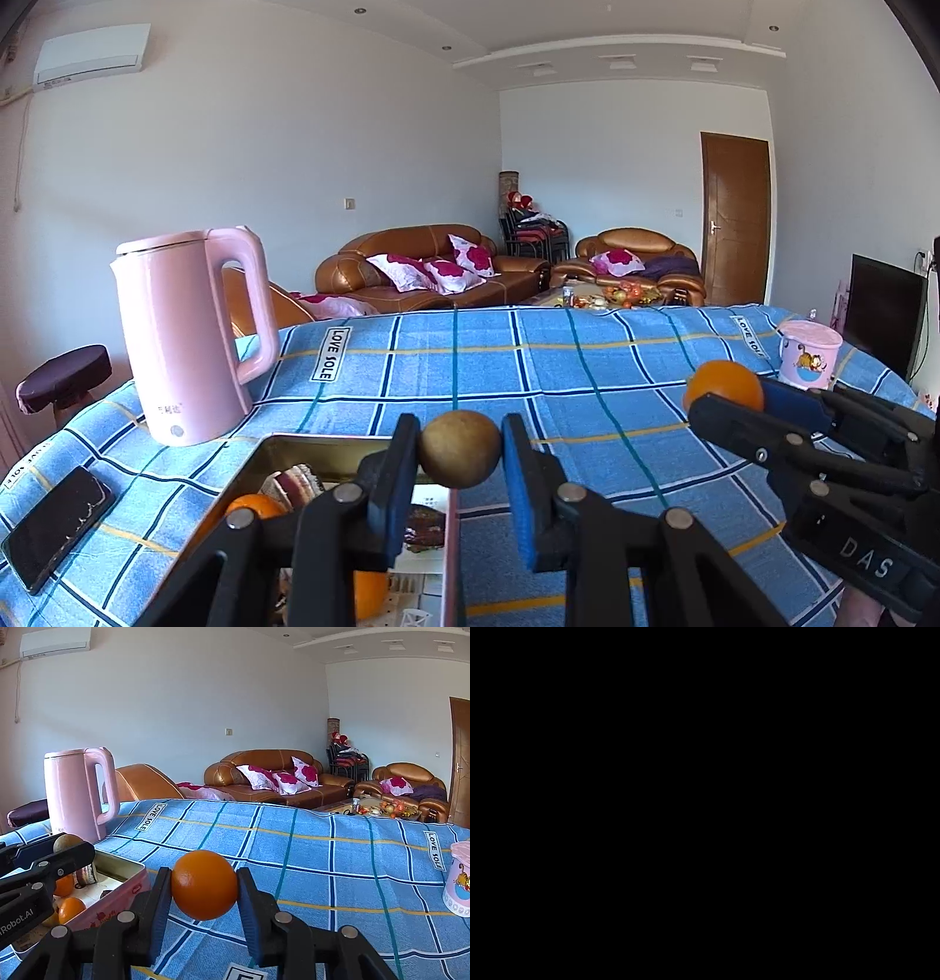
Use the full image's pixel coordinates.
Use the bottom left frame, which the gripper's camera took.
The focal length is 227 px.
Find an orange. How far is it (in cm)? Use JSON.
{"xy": [204, 885], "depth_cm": 10.4}
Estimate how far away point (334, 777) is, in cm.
299.8
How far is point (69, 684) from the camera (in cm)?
176.1
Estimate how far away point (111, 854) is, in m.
0.316
